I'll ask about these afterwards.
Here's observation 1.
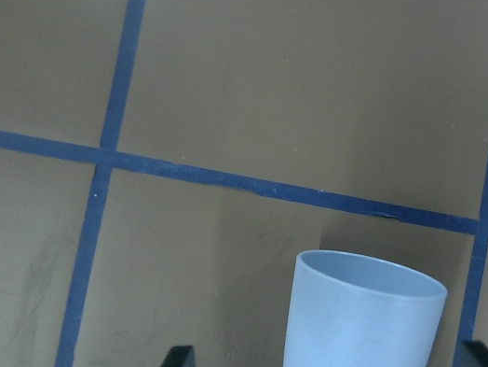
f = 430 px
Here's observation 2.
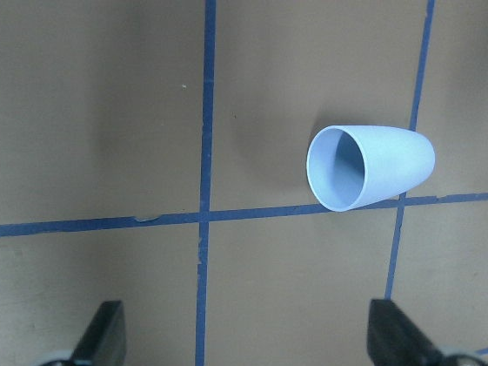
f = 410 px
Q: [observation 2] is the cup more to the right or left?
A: right
